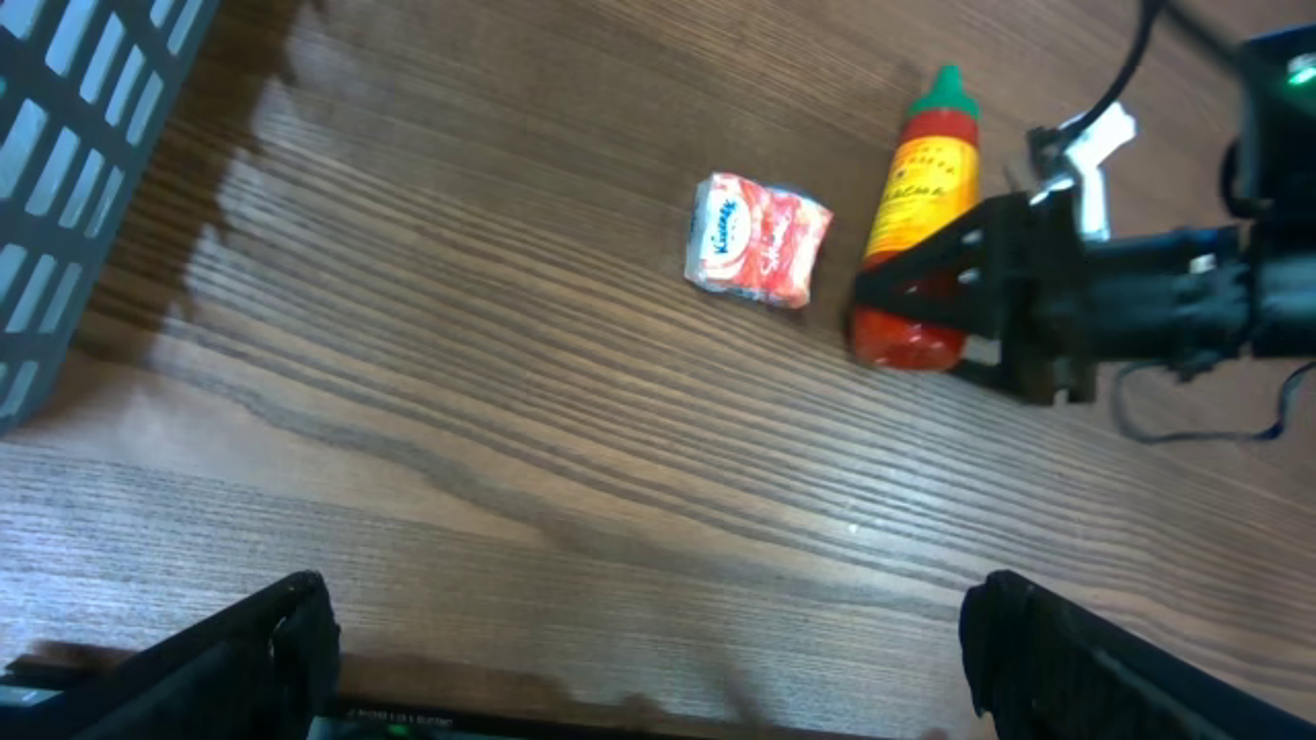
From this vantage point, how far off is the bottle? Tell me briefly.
The bottle lies at roughly 0.345 m from the camera.
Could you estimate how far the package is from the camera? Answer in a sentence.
The distance from the camera to the package comes out to 0.335 m.
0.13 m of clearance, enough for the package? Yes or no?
yes
